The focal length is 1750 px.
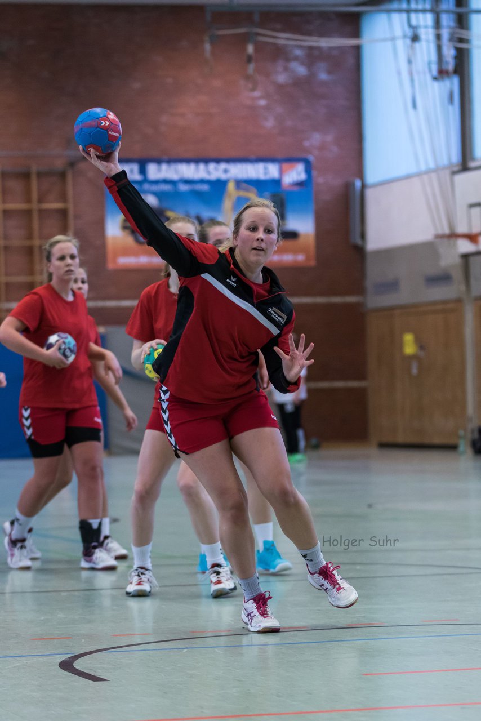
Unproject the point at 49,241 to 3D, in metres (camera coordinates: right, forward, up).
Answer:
(-1.07, 9.79, 0.66)

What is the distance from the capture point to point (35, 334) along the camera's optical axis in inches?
389

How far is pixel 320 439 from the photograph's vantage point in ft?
113

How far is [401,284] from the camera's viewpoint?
3286cm

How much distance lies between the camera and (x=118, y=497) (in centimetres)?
1698

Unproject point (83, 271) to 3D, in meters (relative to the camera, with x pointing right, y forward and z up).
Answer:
(-1.04, 11.57, 0.59)

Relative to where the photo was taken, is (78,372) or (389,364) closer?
(78,372)

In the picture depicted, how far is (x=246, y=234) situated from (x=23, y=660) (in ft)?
5.91

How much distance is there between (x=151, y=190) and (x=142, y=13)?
339 cm

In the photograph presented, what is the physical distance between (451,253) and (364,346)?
529 cm

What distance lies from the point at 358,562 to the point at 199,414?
10.5ft

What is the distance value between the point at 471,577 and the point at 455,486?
922 centimetres

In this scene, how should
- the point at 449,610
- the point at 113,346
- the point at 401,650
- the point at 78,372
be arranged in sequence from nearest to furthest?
the point at 401,650 → the point at 449,610 → the point at 78,372 → the point at 113,346

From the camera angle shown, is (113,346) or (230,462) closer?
(230,462)

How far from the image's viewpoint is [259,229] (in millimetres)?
6646

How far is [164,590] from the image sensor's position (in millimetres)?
8559

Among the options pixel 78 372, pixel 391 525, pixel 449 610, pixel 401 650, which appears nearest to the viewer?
pixel 401 650

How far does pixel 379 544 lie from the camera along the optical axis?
10767mm

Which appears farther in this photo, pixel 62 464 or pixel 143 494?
pixel 62 464

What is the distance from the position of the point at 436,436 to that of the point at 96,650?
25.6 m

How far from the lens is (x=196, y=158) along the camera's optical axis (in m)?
33.1

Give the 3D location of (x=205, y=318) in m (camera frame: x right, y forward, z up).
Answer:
(-0.13, 6.55, 0.16)

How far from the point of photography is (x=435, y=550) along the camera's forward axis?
1038 cm
